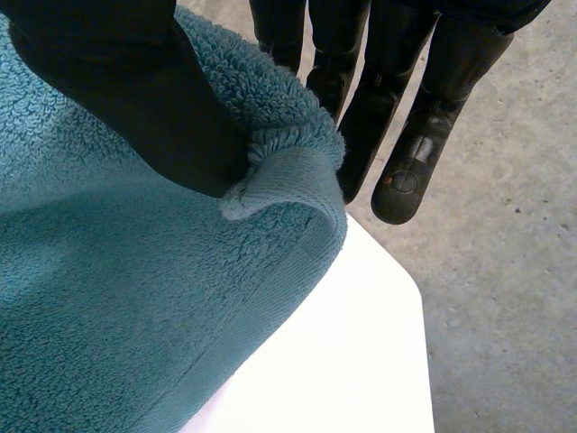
Depth estimate for point (433, 250), please. Give it in centimeters.
=> Point (433, 250) sits about 63.9 cm away.
How far does point (528, 232) lie from the point of view of this shot? Give it in centimeters.
=> It's roughly 58.1 cm from the lens.
Determine whether point (364, 322) is positioned farther from the camera than point (538, 133). Yes or no?
=> no
How much distance lies between point (364, 322) and point (528, 232), point to point? Give it in centimeters.
=> It's about 35.9 cm.
Estimate the real-world distance between point (541, 254) and point (534, 212). Give it in centimeters.
=> About 7.7 cm apart.
What's the distance to point (517, 384) from the camera position? Give it in centimeters.
=> About 68.0 cm from the camera.
depth of point (534, 212)
Give it in centimeters.
=> Close to 56.8 cm.
What's the z-distance of point (541, 254) from the camera? Give it in centimeters.
=> 58.7 cm or so.
